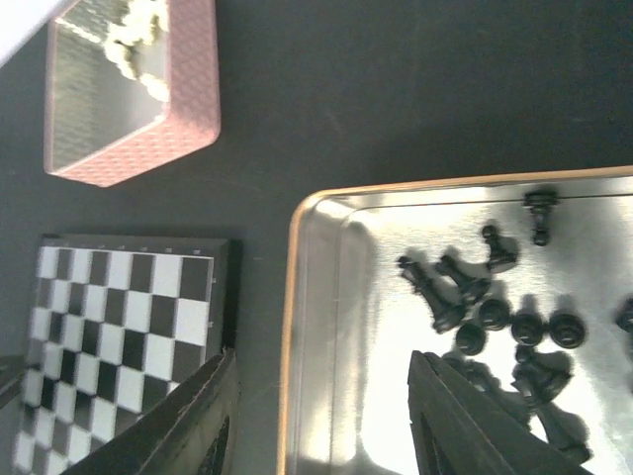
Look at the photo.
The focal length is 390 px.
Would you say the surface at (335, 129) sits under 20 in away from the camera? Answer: Yes
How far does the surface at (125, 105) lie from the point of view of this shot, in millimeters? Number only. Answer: 386
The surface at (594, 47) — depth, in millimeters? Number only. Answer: 190
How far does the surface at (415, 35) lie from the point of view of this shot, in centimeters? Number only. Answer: 23.9
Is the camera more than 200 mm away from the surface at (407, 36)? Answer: Yes
